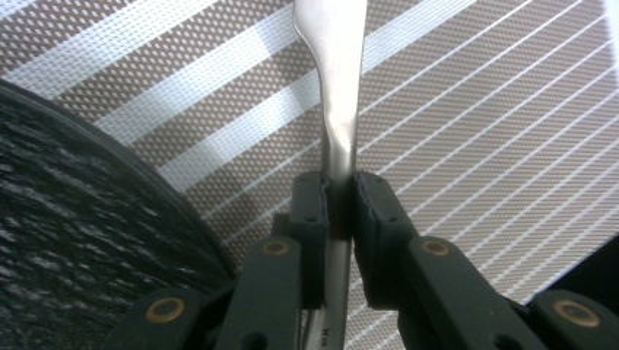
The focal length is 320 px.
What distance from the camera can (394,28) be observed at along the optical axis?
0.403 ft

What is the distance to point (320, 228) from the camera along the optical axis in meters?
0.070

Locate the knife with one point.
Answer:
[340, 110]

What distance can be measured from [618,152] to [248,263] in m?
0.220

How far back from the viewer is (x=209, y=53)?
0.107 meters

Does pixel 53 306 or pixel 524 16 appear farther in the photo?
pixel 524 16

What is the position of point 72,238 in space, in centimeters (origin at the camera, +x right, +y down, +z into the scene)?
(-7.4, 2.0, 9.8)

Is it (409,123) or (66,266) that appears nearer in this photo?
(66,266)

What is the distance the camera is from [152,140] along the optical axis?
0.108 m

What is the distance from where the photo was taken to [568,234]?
7.04 inches

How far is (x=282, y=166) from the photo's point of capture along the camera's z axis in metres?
0.121

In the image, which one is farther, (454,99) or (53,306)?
(454,99)

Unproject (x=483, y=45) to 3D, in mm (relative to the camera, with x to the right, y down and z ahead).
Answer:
(76, -56, 136)

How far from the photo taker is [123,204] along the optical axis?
0.096 m

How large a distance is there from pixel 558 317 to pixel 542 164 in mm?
137

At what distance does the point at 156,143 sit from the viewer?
0.355 feet

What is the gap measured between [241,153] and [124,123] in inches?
1.55

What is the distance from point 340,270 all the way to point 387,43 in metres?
0.088
